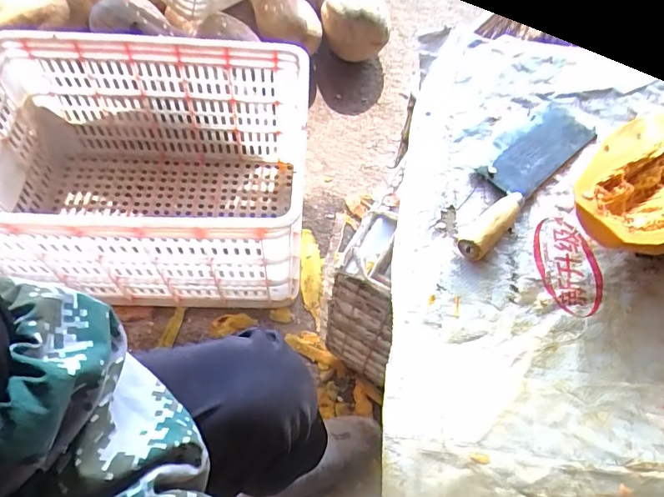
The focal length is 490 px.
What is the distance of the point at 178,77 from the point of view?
0.794 m

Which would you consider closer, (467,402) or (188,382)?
(188,382)

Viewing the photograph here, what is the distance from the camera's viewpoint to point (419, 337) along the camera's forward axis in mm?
475

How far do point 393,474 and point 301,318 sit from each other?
44.9 centimetres

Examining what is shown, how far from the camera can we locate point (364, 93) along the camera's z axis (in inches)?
54.50

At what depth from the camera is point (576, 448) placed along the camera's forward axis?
42.7 centimetres

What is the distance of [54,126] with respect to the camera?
0.873 m

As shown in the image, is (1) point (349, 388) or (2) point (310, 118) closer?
(1) point (349, 388)

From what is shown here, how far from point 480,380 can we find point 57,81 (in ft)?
2.614

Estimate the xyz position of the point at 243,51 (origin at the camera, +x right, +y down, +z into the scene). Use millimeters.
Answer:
(-137, -304, 748)

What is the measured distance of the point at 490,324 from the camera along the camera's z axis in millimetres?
485

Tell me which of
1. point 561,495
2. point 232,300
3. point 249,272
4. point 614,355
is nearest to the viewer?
point 561,495

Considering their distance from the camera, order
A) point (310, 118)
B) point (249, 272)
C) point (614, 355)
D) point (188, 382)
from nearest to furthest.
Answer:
point (188, 382), point (614, 355), point (249, 272), point (310, 118)

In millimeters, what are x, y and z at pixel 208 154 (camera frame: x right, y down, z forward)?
(-243, -185, 957)

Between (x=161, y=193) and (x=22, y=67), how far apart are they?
0.965ft

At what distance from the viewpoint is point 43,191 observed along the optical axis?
880 millimetres

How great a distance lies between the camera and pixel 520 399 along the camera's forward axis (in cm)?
44.7

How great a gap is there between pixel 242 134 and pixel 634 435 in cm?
77.0

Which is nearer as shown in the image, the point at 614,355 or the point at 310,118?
the point at 614,355

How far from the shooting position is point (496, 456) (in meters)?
0.419

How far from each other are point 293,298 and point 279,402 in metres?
0.493

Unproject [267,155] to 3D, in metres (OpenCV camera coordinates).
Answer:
(-0.131, -0.188, 0.982)

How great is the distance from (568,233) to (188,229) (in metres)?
0.445
